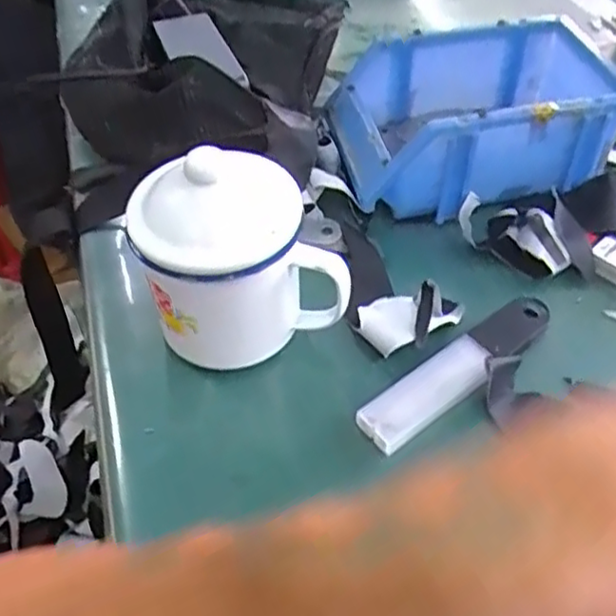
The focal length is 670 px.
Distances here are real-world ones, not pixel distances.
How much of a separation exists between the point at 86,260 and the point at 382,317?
0.633ft

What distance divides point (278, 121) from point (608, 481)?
0.375 m

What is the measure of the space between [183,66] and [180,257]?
0.760 ft

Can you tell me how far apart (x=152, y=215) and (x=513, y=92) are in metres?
0.342

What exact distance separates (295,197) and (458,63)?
0.811 feet

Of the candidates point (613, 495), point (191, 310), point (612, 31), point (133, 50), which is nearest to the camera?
point (613, 495)

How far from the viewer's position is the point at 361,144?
44.1 cm

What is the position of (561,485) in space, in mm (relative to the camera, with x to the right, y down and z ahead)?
(46, 32, 121)

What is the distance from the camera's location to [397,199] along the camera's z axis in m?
0.433

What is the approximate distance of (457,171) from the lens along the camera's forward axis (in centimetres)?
41.7

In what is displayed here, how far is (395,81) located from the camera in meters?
0.490

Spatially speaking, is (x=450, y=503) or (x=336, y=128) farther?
(x=336, y=128)

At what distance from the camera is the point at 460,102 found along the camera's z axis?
521 millimetres

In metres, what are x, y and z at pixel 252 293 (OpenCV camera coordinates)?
(-0.028, -0.007, 0.333)

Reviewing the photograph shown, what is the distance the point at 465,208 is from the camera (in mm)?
425

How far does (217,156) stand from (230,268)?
0.174ft

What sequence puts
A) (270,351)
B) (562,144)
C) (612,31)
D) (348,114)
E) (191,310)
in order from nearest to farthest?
(191,310), (270,351), (562,144), (348,114), (612,31)

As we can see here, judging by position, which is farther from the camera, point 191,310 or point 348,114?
point 348,114

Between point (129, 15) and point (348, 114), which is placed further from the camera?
point (129, 15)

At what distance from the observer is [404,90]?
1.631 feet

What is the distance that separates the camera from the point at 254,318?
34.4cm

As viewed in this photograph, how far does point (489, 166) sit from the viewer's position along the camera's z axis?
42.5 centimetres

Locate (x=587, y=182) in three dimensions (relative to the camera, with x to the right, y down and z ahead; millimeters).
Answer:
(186, -84, 442)
